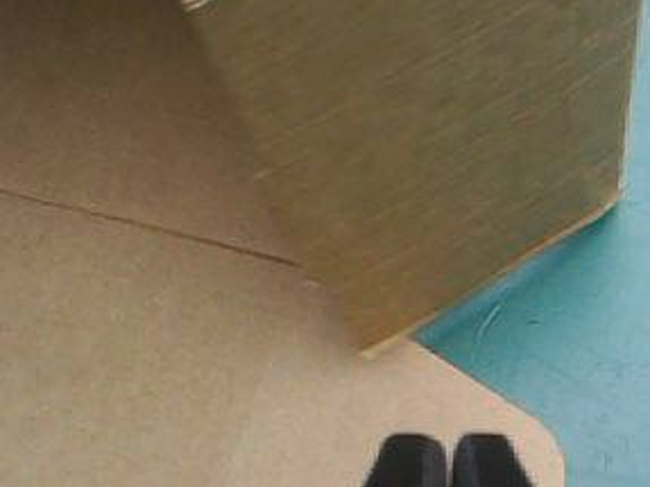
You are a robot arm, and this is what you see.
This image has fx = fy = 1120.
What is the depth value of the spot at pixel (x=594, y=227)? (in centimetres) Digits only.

35.0

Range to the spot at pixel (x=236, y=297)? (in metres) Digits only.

0.362

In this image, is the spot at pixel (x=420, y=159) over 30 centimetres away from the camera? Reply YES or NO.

NO

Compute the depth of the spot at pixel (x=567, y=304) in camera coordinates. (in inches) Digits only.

13.5

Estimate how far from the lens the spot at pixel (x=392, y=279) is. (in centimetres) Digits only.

30.3

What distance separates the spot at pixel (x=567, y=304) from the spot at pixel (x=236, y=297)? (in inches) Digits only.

4.1

